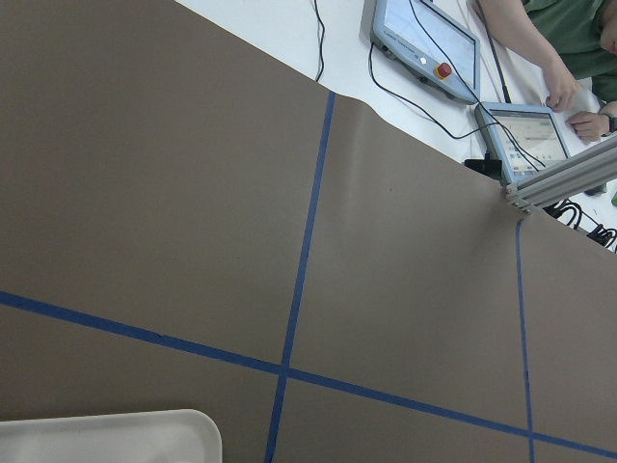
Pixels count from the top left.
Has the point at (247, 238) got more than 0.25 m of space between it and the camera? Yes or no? Yes.
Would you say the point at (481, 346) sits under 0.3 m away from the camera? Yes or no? No.
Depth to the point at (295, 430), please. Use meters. 0.457 m.
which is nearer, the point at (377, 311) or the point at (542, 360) The point at (377, 311).
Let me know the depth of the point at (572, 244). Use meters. 0.854 m.
